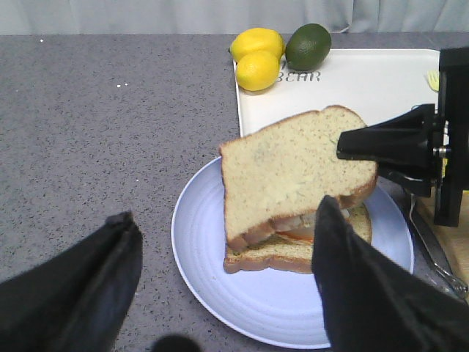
1. Any idea how wide the green avocado @ 308,47 is?
approx. 6.2 centimetres
2. Between the green avocado @ 308,47 and the sandwich @ 279,169, what's closest to the camera?
the sandwich
3. If you measured straight from the plate @ 271,306 to the green avocado @ 308,47 with a ruler, what would you get?
approx. 39.9 centimetres
